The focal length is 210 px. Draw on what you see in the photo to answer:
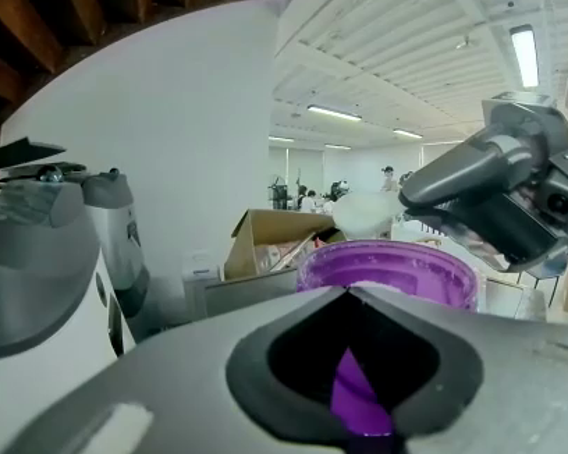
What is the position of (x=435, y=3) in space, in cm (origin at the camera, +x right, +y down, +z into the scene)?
(107.4, -174.3, 76.6)

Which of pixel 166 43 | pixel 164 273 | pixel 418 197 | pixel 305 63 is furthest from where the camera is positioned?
pixel 305 63

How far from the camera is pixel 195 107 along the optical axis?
44.63 inches

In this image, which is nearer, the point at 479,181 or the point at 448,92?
the point at 479,181

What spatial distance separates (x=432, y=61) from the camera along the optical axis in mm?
1562

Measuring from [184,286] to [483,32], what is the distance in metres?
2.599

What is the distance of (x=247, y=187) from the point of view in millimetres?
1453

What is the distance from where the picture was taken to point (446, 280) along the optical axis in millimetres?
182

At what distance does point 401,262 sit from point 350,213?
5.11 inches

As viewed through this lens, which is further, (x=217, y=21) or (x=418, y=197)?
(x=217, y=21)

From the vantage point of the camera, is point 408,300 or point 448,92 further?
point 448,92

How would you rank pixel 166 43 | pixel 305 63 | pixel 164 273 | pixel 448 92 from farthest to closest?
pixel 448 92, pixel 305 63, pixel 164 273, pixel 166 43

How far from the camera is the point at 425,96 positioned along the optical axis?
255.9 centimetres

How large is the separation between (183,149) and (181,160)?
6.5cm

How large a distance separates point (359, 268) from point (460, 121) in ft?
18.122

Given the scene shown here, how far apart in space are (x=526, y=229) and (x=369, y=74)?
122.00 inches

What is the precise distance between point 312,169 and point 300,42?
3620 mm

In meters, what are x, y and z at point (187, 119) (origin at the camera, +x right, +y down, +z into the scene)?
(-0.599, -0.599, 1.136)

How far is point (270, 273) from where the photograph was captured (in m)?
0.542

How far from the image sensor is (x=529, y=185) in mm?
88

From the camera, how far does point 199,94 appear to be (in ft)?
3.655

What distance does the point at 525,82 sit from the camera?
88.3cm

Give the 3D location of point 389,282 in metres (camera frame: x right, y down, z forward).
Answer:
(0.126, 0.073, 0.240)
